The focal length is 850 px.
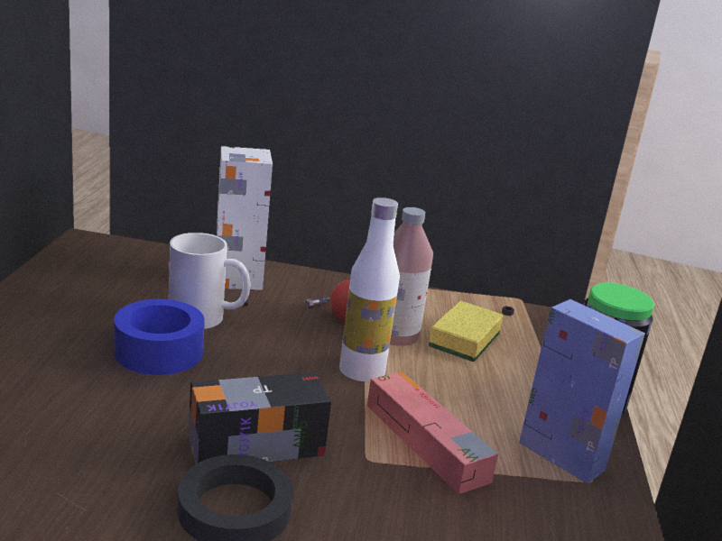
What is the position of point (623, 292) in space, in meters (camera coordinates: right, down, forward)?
(0.323, 0.027, 1.042)

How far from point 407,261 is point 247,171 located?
26.7cm

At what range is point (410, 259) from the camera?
3.658ft

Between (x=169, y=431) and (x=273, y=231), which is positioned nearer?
(x=169, y=431)

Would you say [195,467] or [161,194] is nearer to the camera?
[195,467]

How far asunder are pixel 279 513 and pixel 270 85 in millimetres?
879

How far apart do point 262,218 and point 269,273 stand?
133 mm

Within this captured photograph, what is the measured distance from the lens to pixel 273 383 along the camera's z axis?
0.91m

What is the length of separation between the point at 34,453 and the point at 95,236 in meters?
0.58

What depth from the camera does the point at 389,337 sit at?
3.498 ft

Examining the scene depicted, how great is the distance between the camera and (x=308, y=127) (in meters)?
1.50

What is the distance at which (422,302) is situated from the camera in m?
1.16

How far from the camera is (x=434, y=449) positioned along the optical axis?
0.91 m

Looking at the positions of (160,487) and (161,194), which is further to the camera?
(161,194)

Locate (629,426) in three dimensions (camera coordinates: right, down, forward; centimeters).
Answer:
(33.3, 19.3, 105.2)

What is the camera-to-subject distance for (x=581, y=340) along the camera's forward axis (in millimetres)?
896

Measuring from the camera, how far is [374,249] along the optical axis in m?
1.01
